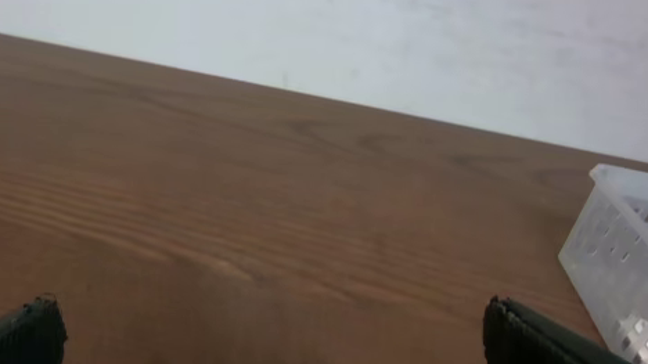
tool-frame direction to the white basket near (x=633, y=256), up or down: down
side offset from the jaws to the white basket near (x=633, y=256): 24.4 cm to the right
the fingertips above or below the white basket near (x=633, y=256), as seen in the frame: below
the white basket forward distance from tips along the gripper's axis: 17.0 cm
